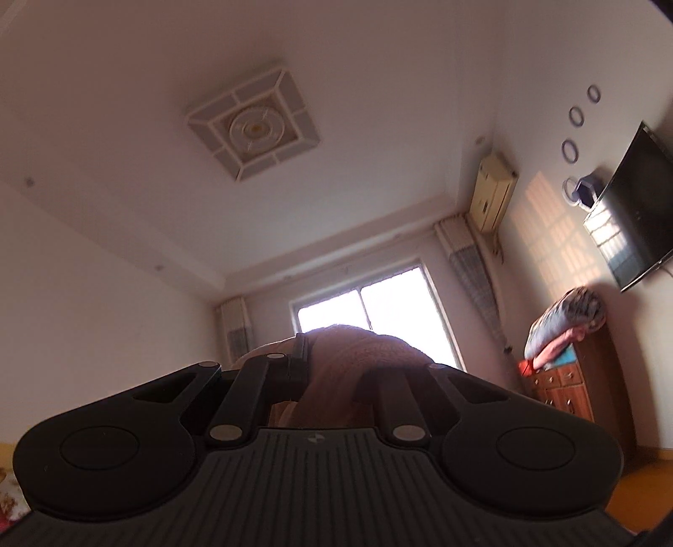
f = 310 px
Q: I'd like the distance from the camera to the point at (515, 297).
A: About 2.351 m
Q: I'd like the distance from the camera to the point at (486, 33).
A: About 1.124 m
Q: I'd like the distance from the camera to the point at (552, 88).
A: About 1.084 m
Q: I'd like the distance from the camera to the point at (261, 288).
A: About 3.049 m
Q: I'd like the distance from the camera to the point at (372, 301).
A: About 2.905 m
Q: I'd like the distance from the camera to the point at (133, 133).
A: About 1.189 m
